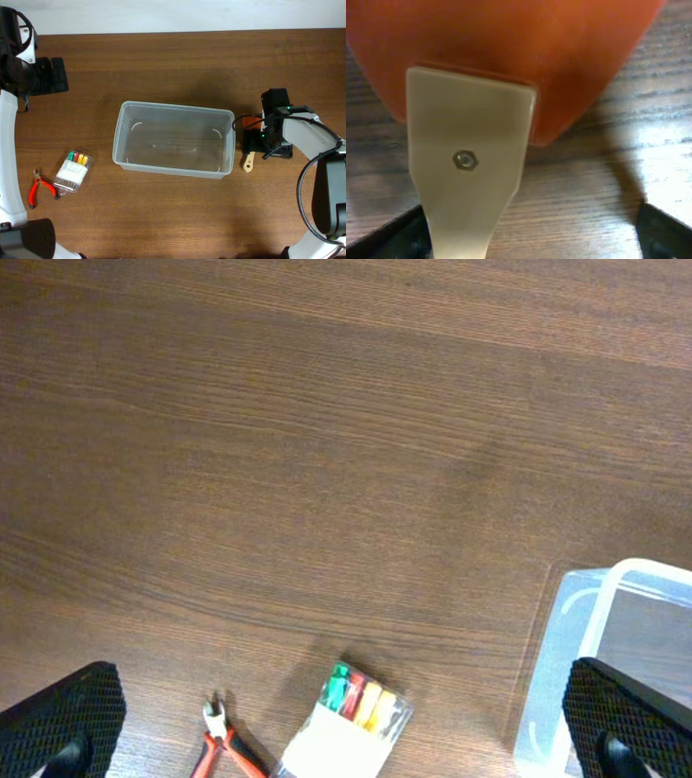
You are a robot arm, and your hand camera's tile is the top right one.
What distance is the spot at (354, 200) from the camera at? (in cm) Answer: roughly 10.1 cm
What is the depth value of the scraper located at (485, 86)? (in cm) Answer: roughly 6.1 cm
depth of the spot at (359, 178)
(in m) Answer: roughly 0.097 m
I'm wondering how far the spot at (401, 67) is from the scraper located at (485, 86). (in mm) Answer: roughly 28 mm
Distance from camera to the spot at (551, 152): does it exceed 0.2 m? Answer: no
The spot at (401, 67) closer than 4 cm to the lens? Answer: no
